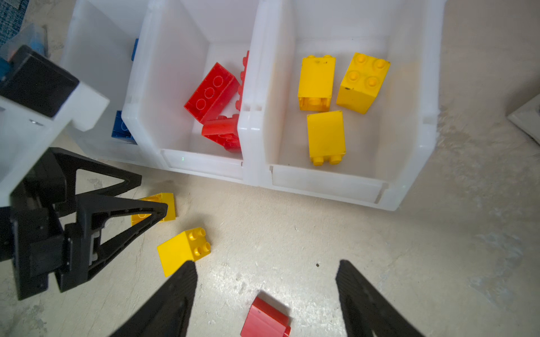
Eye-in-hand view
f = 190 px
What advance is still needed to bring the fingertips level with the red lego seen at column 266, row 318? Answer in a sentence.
Along the gripper's pointing direction, the red lego seen at column 266, row 318 lies ahead of the fingertips by 42 mm.
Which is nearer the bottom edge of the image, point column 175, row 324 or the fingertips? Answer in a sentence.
Point column 175, row 324 is nearer the bottom of the image than the fingertips.
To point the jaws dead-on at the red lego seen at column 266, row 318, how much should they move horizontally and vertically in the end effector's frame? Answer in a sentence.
The lateral and vertical move bringing the gripper in line with the red lego seen at column 266, row 318 is 1 mm right and 121 mm down.
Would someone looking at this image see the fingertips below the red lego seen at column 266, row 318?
No.
